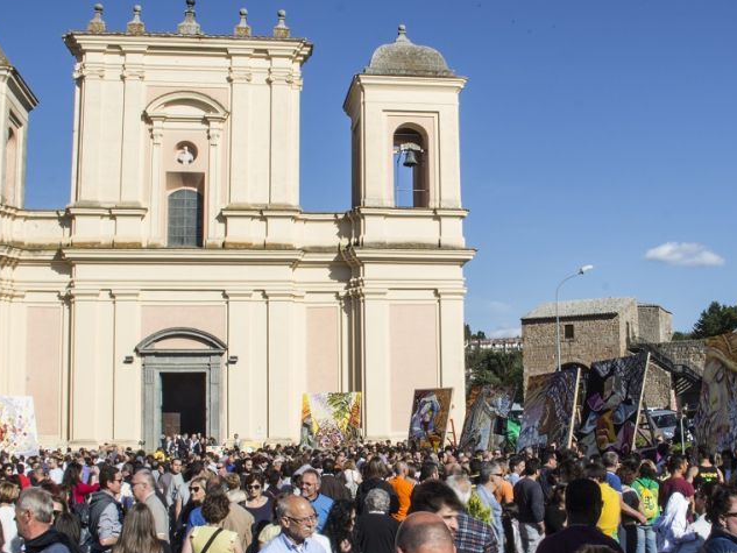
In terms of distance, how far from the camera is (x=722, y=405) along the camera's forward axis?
47.1ft

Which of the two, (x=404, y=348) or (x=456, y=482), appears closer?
(x=456, y=482)

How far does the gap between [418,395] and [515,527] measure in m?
13.1

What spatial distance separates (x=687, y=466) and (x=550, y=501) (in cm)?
438

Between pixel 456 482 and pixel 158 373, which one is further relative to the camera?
pixel 158 373

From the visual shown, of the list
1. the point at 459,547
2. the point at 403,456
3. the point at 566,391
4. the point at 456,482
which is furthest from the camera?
the point at 566,391

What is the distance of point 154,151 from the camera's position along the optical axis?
30331 millimetres

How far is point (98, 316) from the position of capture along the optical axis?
28.6 metres

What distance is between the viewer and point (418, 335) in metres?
29.4

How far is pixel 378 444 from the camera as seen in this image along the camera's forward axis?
79.4ft

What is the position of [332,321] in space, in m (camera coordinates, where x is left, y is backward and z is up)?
(1.20, -30.35, -1.53)

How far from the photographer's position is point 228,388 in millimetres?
28413

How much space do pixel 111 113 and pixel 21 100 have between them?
4170 mm

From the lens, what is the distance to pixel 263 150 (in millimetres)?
30126

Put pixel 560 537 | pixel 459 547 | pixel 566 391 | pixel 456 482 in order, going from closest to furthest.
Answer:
pixel 560 537 → pixel 459 547 → pixel 456 482 → pixel 566 391

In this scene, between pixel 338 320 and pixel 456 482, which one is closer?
pixel 456 482

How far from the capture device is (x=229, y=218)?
29.5m

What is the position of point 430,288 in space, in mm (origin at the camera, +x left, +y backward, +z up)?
(-2034, -29660, -386)

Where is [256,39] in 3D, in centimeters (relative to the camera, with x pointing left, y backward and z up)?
(368, -3061, 786)

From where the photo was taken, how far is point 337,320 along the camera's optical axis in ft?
99.5

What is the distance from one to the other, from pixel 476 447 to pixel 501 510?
10319mm

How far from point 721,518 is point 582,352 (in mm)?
51794

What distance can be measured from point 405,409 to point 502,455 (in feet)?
41.5
